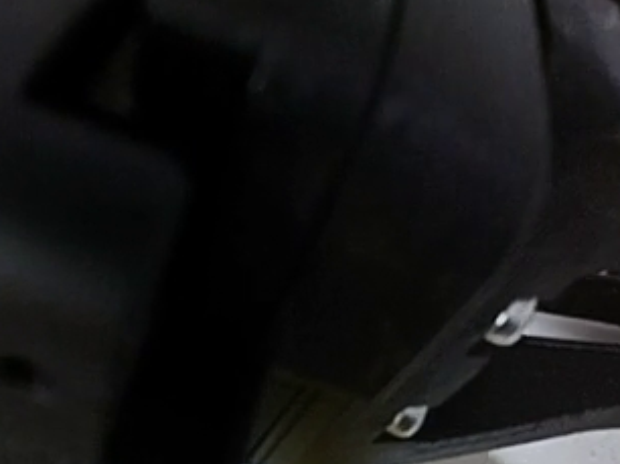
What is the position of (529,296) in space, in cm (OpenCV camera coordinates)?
(1.8, 0.5, 5.5)

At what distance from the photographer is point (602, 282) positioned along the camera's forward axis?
3.86 inches

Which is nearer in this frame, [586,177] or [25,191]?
[25,191]

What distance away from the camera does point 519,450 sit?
131mm

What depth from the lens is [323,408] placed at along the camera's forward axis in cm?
6.7

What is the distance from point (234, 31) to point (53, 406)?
0.73 inches

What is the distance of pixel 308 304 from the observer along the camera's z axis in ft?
0.113

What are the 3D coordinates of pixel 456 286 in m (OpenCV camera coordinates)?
(0.007, 0.003, 0.032)

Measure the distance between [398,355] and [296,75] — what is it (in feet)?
0.054

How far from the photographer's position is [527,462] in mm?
129

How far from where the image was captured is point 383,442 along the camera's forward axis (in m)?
0.076

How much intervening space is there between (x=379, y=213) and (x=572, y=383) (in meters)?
0.065

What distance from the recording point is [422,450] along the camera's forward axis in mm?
80

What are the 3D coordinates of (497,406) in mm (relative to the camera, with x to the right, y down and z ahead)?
(23, 21, 82)

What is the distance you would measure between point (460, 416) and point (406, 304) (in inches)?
2.05

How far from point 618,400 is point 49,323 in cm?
7.9

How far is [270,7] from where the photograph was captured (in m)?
0.030

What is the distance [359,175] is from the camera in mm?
29
